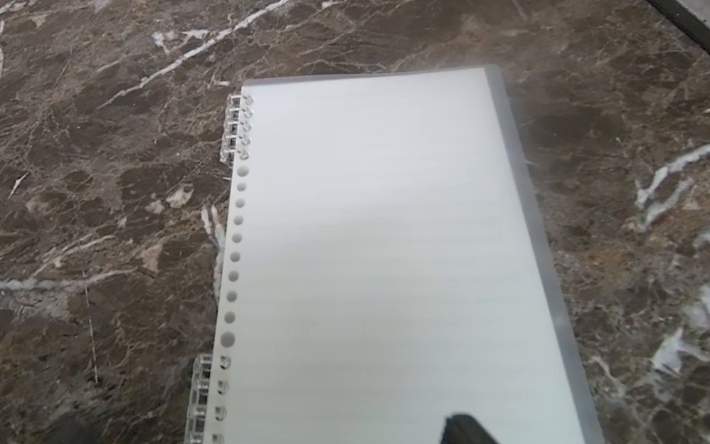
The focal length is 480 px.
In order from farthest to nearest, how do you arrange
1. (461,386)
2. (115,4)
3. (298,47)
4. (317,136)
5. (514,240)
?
(115,4) > (298,47) > (317,136) > (514,240) > (461,386)

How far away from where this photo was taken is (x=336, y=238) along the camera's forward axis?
0.791 feet

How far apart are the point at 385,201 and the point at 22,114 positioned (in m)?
0.254

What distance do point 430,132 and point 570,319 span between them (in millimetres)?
105

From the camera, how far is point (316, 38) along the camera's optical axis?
1.029 feet

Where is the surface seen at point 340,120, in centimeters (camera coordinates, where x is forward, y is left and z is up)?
(27.2, 1.0, 5.5)

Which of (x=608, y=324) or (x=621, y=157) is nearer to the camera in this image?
(x=608, y=324)

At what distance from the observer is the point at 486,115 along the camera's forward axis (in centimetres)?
27.1

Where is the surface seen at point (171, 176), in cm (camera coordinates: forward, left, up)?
(26.5, 10.8, 2.5)

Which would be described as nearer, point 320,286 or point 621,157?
point 320,286

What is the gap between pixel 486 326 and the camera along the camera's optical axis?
223mm

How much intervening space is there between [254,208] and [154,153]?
80mm

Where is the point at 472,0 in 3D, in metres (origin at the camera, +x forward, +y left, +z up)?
(0.325, -0.076, 0.139)

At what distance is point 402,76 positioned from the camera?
28.6 centimetres

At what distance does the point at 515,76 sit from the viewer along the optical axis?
0.961ft

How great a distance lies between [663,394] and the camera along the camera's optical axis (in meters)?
0.217

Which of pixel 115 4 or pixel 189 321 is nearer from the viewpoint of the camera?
pixel 189 321

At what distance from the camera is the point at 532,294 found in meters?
0.229

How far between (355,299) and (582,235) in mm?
110

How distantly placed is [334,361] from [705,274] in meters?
0.162

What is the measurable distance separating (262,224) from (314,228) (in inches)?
1.06

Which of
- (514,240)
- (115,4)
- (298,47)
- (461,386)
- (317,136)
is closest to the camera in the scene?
(461,386)

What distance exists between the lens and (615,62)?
0.295 metres
